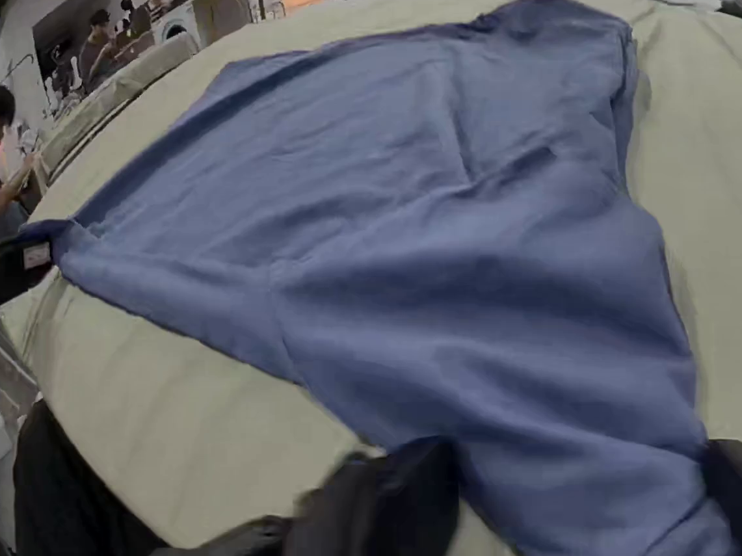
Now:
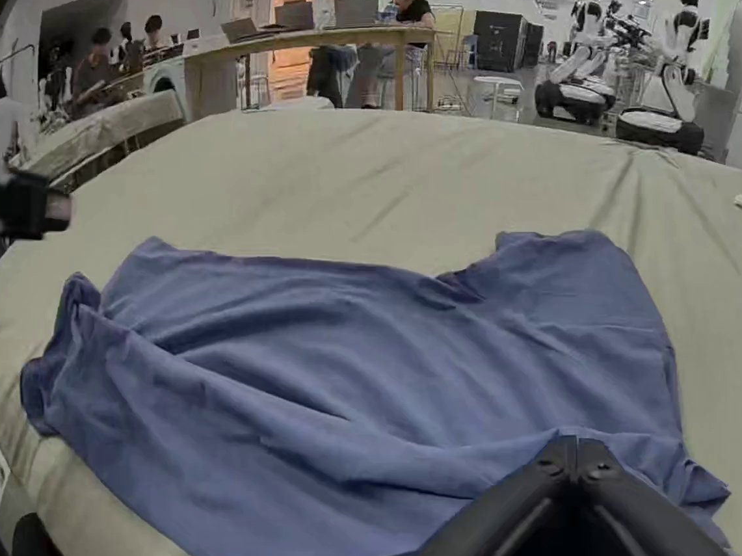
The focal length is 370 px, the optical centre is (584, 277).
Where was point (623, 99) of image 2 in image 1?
out of view
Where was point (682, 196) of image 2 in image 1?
[708, 34]
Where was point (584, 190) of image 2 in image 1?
hidden
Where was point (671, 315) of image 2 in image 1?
[681, 104]
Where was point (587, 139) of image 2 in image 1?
out of view
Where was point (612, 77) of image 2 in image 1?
out of view
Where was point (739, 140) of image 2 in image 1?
out of view
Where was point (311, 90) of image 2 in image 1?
out of view
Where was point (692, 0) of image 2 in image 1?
out of view
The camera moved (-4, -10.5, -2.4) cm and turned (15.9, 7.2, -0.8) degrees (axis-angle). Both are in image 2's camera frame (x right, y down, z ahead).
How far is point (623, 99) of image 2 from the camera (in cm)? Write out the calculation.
Match in image 1: out of view, so can't triangulate
Estimated depth ≈ 372.7 cm
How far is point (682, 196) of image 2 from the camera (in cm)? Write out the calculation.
Match in image 1: (708, 34)
Lens distortion: too large to triangulate
Estimated depth ≈ 69.7 cm
